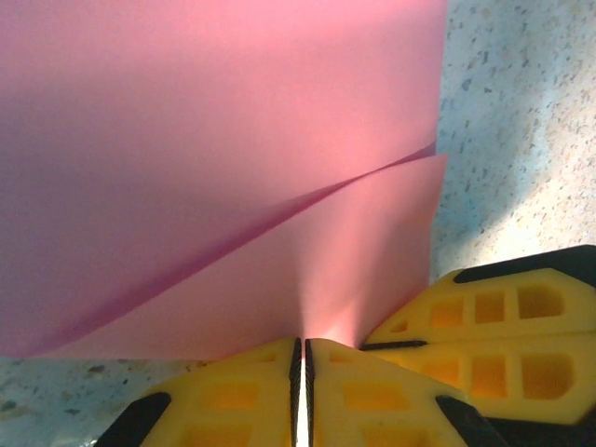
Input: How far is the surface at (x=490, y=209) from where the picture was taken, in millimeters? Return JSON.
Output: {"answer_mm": 136}
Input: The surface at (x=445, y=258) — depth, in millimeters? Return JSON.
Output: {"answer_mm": 129}
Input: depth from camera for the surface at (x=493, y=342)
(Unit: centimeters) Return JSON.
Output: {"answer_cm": 8.8}
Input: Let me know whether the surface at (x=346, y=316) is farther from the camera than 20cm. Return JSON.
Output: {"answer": false}
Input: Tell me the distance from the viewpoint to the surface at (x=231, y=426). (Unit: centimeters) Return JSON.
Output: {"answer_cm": 5.6}
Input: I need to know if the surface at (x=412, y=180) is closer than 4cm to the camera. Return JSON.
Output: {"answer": false}
